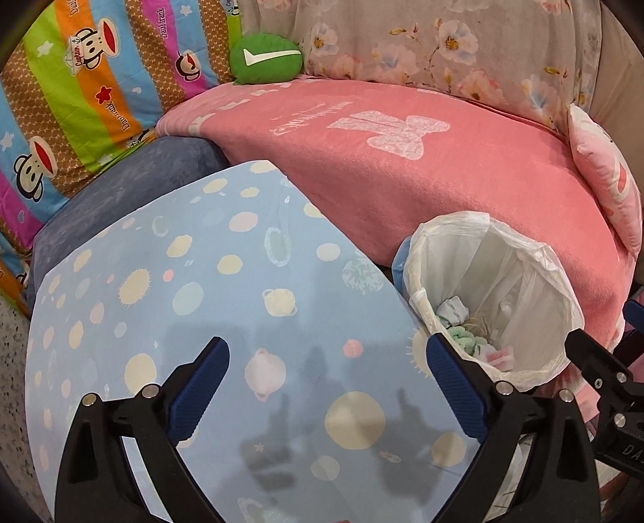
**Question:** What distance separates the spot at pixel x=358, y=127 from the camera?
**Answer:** 478mm

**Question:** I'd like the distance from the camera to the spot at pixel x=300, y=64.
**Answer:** 948mm

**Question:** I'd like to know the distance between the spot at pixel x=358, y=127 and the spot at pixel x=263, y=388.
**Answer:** 500mm

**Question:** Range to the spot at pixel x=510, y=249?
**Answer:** 299mm

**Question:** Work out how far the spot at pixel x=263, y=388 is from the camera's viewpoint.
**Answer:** 209mm

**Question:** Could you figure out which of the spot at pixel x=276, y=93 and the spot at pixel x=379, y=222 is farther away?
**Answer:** the spot at pixel x=276, y=93

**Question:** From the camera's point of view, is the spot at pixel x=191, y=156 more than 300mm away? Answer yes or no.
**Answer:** yes

